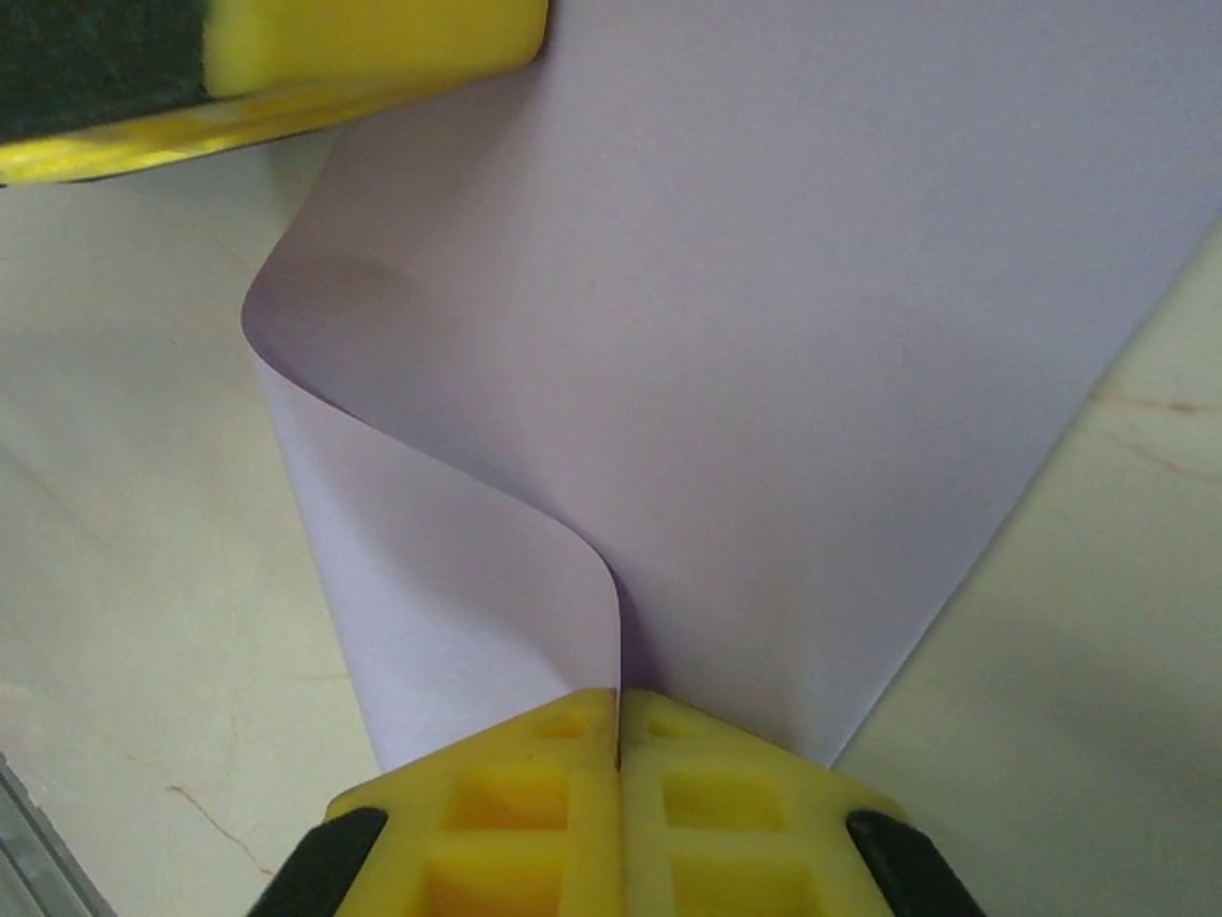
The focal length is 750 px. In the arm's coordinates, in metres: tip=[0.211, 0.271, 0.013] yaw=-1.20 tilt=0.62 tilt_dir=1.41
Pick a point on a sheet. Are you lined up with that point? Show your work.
Sheet: pixel (802, 344)
Where the gripper would land if lowered straight down: (629, 717)
Offset right in the image ≈ 0.021 m
Offset up in the image ≈ 0.048 m
Image right, in the arm's axes = (cos(yaw), sin(yaw)) = (cos(-1.20), sin(-1.20)) = (0.362, -0.932)
Image up, in the arm's axes = (-sin(yaw), cos(yaw)) = (0.932, 0.362)
Move = offset right × image right + offset up × image up = 0.021 × (0.362, -0.932) + 0.048 × (0.932, 0.362) = (0.052, -0.002) m
Goal = tip + move = (0.211, 0.271) + (0.052, -0.002) = (0.263, 0.269) m
Distance to move = √(0.052² + (-0.002)²) = 0.052 m
Lined up (within 0.02 m)? 0.052 ≥ 0.02, so no
